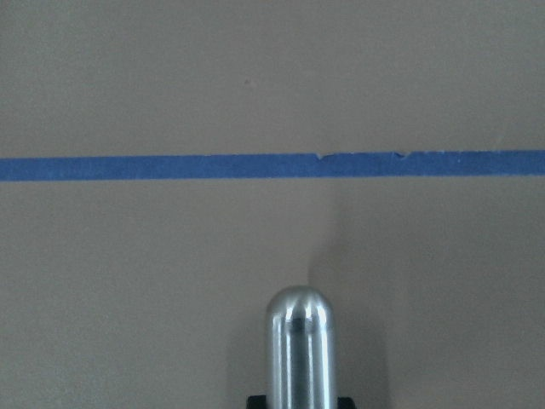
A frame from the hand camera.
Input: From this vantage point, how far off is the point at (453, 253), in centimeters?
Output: roughly 15.7 cm
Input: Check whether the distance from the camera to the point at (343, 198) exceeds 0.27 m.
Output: no
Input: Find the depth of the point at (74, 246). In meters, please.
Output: roughly 0.169 m
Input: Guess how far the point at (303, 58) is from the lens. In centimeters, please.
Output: roughly 15.8 cm
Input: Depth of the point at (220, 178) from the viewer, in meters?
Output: roughly 0.163 m
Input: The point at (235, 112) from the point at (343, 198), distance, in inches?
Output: roughly 2.2 in
